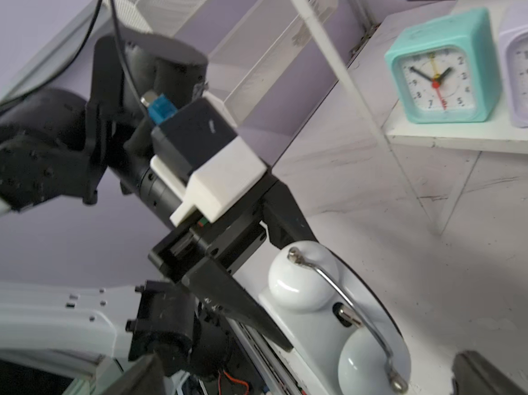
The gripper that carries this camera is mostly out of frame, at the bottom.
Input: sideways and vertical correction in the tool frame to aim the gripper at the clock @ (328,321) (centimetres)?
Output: Right 1.0 centimetres / down 3.0 centimetres.
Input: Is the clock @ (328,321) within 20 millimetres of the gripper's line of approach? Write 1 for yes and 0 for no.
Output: 0
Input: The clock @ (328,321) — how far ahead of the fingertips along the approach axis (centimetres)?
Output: 4.6 centimetres.
